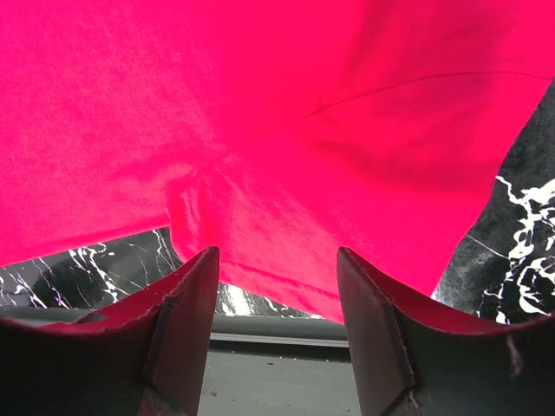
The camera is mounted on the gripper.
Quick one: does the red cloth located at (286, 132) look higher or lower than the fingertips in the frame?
The red cloth located at (286, 132) is higher in the frame.
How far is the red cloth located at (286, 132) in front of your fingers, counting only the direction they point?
7.1 cm along the approach axis.
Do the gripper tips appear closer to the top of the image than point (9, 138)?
No.
